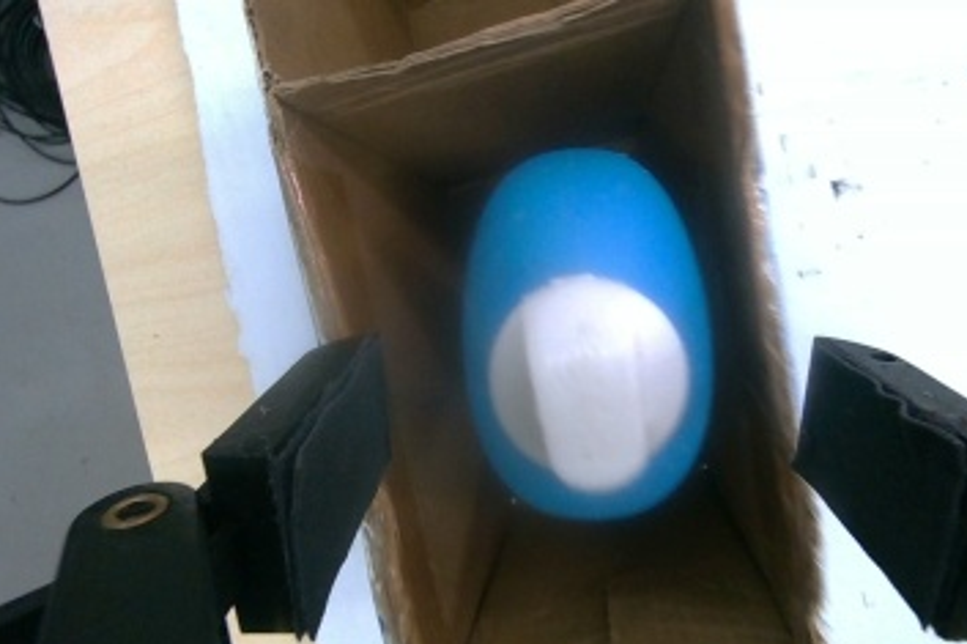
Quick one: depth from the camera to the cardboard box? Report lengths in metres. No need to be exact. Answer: 0.14
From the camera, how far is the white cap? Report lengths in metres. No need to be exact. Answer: 0.10
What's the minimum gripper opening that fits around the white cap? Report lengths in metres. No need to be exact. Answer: 0.03
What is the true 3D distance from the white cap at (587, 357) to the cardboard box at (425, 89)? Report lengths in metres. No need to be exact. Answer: 0.08
